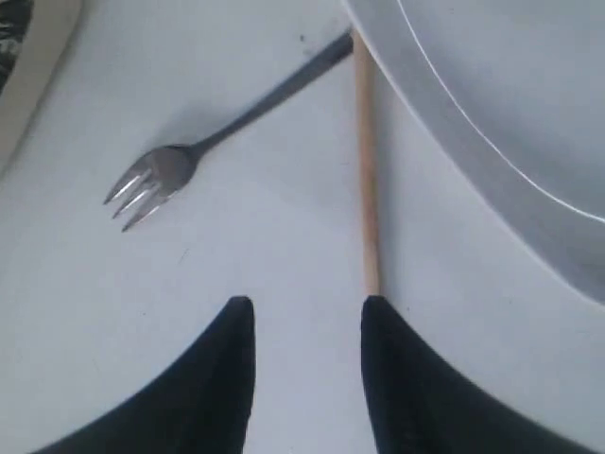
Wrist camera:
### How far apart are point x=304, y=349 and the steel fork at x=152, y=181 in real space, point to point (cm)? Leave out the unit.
10.6

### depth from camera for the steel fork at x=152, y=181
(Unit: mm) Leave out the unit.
222

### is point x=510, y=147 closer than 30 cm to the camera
Yes.

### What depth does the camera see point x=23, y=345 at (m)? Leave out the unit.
0.229

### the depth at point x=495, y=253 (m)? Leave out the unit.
0.194

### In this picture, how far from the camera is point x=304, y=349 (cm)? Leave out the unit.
20.5

